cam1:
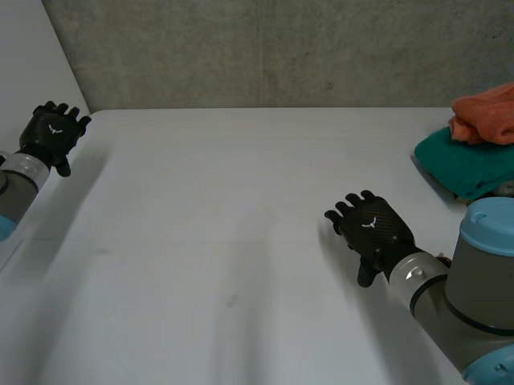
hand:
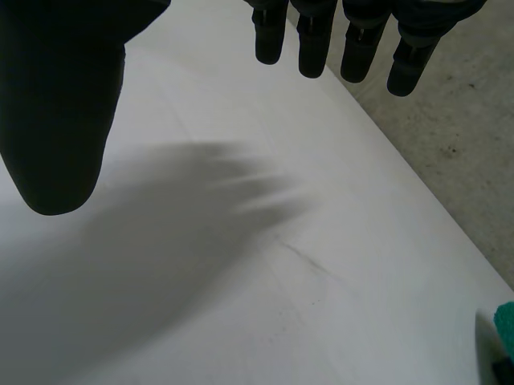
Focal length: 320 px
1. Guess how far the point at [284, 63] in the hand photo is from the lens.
It's 49.3 cm away.
